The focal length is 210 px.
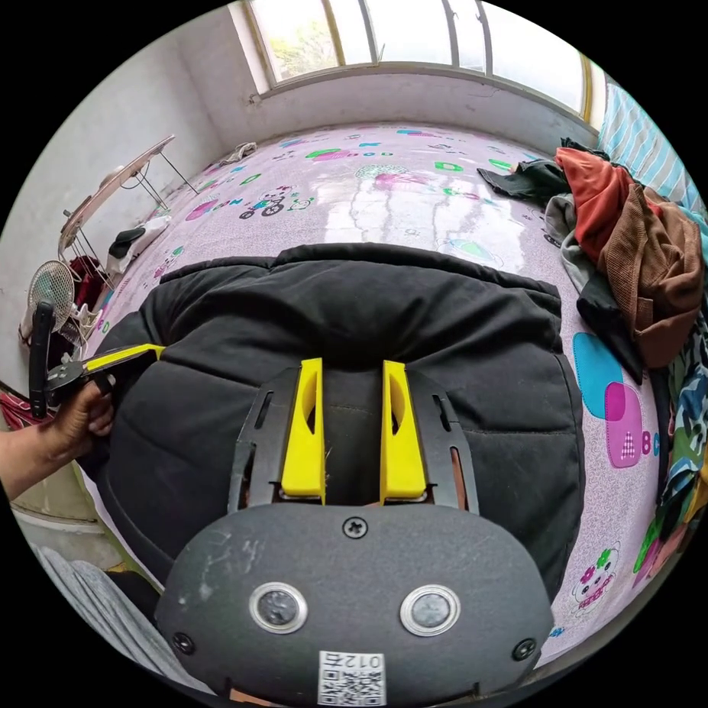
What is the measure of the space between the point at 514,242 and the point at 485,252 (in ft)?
0.502

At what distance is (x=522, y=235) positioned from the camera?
525 mm

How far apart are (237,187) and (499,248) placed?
5.036 ft

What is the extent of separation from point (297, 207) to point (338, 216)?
223mm

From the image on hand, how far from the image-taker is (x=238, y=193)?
3.198 ft

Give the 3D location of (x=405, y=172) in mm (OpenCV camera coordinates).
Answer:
(238, -846, 783)

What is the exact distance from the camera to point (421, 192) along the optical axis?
26.56 inches

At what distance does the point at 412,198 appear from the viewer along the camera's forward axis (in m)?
0.658

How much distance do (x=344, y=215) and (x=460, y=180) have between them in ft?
2.027

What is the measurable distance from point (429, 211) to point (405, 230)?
15.5 centimetres

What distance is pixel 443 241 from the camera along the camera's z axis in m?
0.528

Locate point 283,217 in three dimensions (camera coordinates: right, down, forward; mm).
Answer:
(-266, -519, 702)

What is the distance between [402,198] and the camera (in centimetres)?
65.9

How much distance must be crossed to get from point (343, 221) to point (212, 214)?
877mm

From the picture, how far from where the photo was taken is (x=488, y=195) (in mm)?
651

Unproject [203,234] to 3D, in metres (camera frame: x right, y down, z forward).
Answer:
(-0.718, -0.575, 0.794)

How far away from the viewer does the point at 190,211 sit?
1067 millimetres

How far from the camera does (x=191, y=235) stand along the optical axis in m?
0.836
